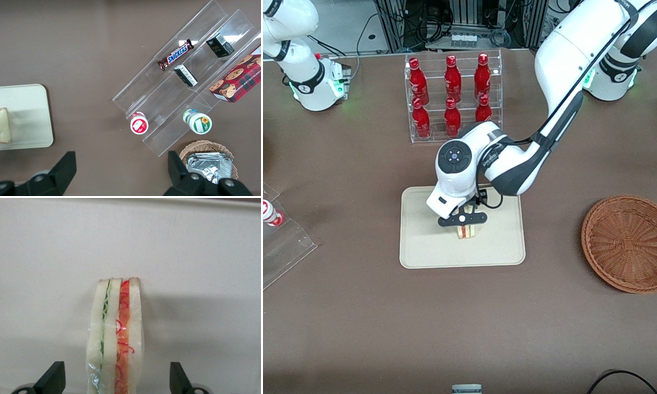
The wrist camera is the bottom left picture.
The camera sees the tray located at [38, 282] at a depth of 22.9 centimetres.
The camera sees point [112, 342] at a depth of 17.2 centimetres.
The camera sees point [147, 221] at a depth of 21.5 centimetres.
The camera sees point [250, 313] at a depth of 22.9 centimetres.
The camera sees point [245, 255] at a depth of 21.8 centimetres.
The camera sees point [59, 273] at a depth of 22.7 centimetres.
